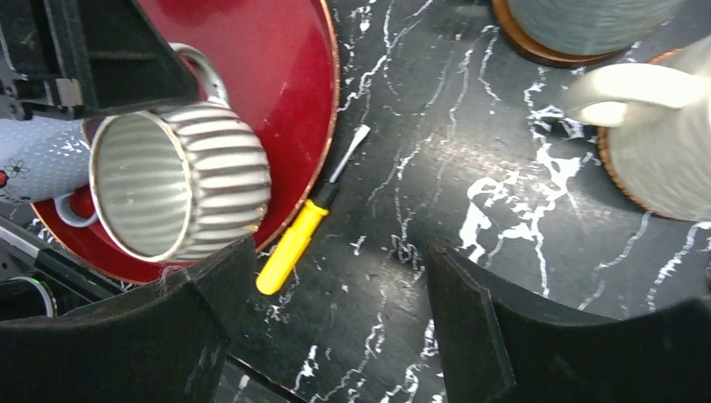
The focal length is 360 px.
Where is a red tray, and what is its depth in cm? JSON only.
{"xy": [265, 39], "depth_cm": 28.4}
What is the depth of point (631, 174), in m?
0.21
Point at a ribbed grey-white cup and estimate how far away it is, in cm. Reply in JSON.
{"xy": [166, 165], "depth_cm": 23.7}
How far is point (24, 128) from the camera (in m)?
0.26
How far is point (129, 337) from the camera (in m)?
0.07
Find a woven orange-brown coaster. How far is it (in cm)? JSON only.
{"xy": [603, 150], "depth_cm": 23.1}
